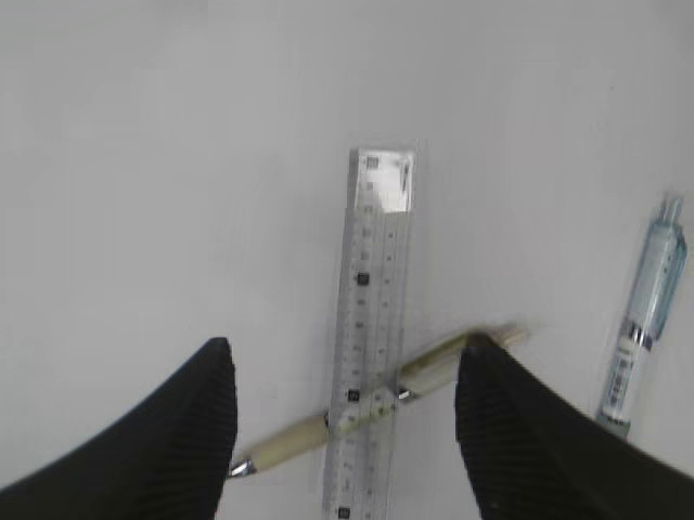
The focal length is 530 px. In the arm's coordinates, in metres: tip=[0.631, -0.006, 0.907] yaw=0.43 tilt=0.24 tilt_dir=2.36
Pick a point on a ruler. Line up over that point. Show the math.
Ruler: at (380, 186)
Going straight down, the gripper lands at: (361, 243)
Gap right in the picture ≈ 0.008 m
Gap up in the picture ≈ 0.025 m
Picture right, in the arm's axes = (cos(yaw), sin(yaw)) = (cos(0.43), sin(0.43)) = (0.909, 0.417)
Picture up, in the arm's axes = (-sin(yaw), cos(yaw)) = (-0.417, 0.909)
Move = gap right * picture right + gap up * picture up = 0.008 * (0.909, 0.417) + 0.025 * (-0.417, 0.909) = (-0.003, 0.026) m
New position = tip + move = (0.631, -0.006) + (-0.003, 0.026) = (0.628, 0.020) m
Distance to move = sqrt((-0.003)^2 + 0.026^2) = 0.026 m
Lined up before moving (within 0.02 m)? 0.026 >= 0.02, so no
